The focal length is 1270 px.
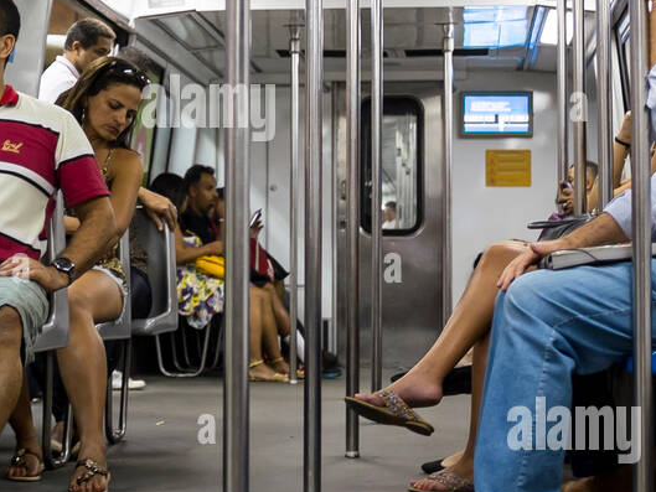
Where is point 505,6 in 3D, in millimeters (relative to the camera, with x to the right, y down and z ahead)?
(1175, -1596, 8511)

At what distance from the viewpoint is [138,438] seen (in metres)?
4.92

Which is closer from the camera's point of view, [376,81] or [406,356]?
[376,81]

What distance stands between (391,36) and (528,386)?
712 cm

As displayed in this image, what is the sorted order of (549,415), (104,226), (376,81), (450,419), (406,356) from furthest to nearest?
(406,356) → (450,419) → (376,81) → (104,226) → (549,415)

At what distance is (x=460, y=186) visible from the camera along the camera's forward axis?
10.5 m

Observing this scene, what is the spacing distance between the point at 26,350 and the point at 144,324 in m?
1.50

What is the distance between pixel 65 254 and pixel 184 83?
837 centimetres

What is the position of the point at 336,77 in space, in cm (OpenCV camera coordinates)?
(7, -142, 1064)

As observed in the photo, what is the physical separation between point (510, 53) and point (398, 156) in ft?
3.88

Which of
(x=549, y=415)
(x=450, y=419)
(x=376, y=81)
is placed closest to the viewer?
(x=549, y=415)

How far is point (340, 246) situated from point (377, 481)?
671 centimetres

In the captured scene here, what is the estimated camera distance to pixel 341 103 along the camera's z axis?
34.8 feet

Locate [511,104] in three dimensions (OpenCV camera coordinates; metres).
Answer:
(1.52, -1.18, 10.68)

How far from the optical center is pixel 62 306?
345 centimetres

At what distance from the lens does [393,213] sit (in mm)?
10034

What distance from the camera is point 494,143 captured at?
1064 cm

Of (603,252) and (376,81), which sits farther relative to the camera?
(376,81)

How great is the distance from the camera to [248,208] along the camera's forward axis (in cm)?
205

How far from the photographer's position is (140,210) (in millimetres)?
5174

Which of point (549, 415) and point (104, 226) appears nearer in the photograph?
point (549, 415)

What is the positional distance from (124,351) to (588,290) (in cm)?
231

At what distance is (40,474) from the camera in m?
3.84
